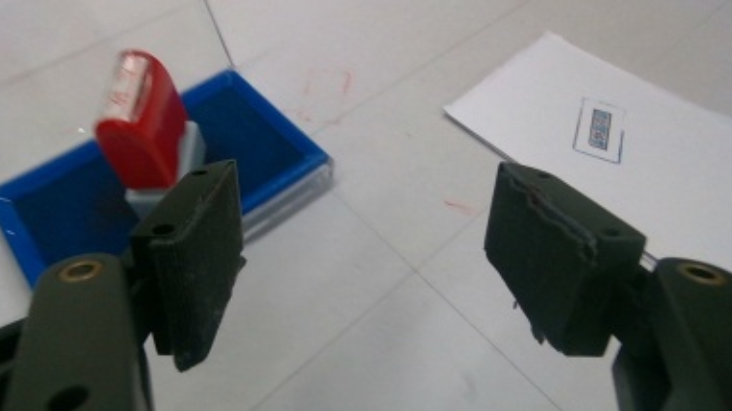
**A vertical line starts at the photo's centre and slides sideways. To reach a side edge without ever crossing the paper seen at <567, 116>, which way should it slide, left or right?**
left

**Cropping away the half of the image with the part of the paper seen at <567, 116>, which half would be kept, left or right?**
left

